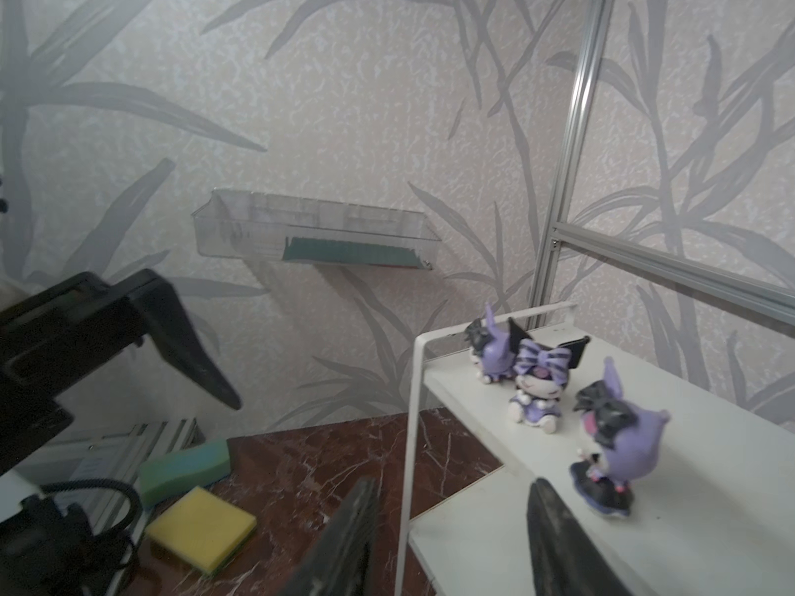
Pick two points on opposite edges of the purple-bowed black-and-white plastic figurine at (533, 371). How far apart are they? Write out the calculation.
Physical size: about 3.2 cm
Edge pixels: (514, 364), (566, 384)
Size in the image = sqrt((566 - 514)^2 + (384 - 364)^2) = 56 px
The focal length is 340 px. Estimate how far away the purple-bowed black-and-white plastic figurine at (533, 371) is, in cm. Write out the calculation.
Depth = focal length * physical size / size in the image = 340 * 3.2 / 56 = 19.4 cm
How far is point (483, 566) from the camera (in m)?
0.305
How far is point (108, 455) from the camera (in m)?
0.555
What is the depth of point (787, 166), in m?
0.399
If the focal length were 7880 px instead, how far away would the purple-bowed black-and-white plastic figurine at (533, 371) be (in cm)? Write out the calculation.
Depth = focal length * physical size / size in the image = 7880 * 3.2 / 56 = 450.3 cm
